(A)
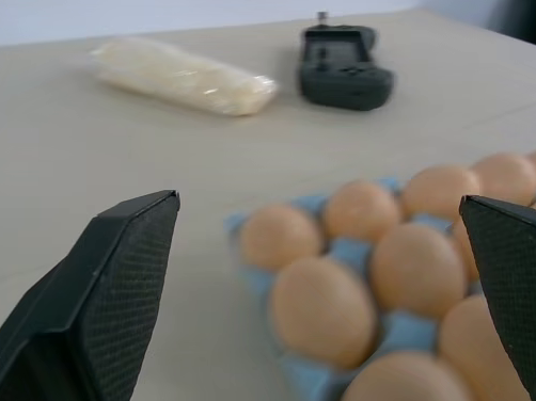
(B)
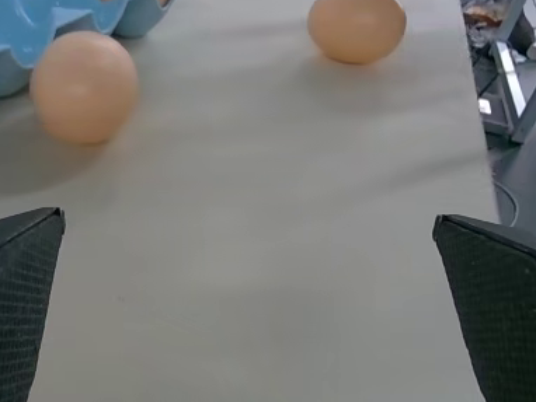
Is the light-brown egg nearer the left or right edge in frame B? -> left
